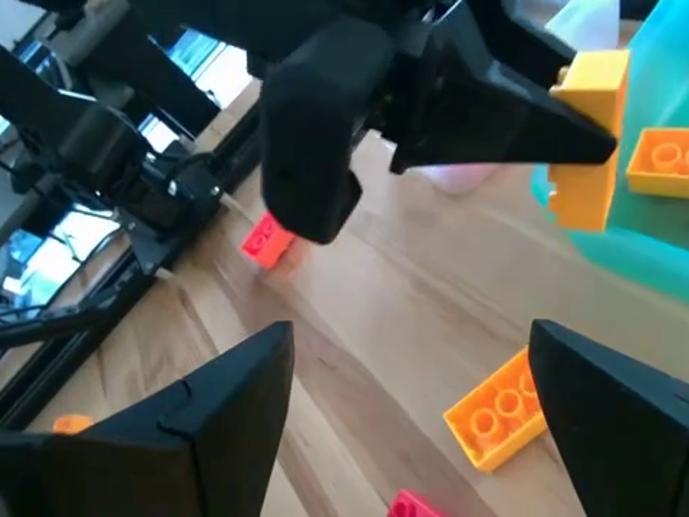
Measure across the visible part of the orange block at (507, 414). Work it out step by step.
Actual size ≈ 3.6 cm
Edge pixels: (481, 383), (529, 441)
Size in pixels = √((529 − 481)² + (441 − 383)²) = 75 px
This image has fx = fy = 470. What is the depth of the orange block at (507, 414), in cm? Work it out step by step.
Depth = focal length × actual size / size in pixels = 470 × 3.6 / 75 = 22.6 cm
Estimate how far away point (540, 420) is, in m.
0.23
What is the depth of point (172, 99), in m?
0.84
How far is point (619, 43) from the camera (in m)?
0.34
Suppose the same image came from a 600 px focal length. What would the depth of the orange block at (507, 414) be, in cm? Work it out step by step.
Depth = focal length × actual size / size in pixels = 600 × 3.6 / 75 = 28.8 cm
